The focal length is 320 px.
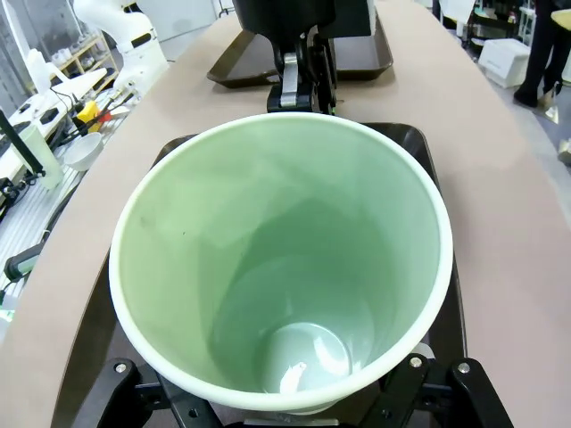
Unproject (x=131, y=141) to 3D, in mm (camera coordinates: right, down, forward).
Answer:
(-234, -118, 431)

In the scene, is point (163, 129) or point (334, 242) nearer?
point (334, 242)

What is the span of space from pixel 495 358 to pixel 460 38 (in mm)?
3148

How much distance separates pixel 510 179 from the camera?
0.269 m

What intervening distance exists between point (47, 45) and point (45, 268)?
3.642 metres

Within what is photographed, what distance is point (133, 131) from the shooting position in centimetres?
44.8

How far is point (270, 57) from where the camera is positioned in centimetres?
51.8

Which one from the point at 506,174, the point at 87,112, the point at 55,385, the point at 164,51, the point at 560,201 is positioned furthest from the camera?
the point at 164,51

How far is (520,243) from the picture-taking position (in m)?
0.226

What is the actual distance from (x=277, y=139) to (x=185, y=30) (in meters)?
4.538

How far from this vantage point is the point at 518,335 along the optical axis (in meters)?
0.182

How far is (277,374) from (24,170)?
977 millimetres

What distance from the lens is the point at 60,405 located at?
17.4 centimetres

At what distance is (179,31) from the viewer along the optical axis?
363.8 cm

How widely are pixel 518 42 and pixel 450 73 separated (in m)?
2.380

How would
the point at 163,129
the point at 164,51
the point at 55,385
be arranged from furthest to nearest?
the point at 164,51 > the point at 163,129 > the point at 55,385

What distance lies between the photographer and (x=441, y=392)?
86 mm

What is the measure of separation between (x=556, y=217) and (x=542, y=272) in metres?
0.070

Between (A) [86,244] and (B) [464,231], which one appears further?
(A) [86,244]

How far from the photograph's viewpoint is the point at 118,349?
22.6cm

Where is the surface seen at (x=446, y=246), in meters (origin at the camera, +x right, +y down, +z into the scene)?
(0.042, 0.007, 0.080)

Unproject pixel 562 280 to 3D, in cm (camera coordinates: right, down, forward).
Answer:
(22.6, 4.9, 19.6)

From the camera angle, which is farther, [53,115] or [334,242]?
[53,115]
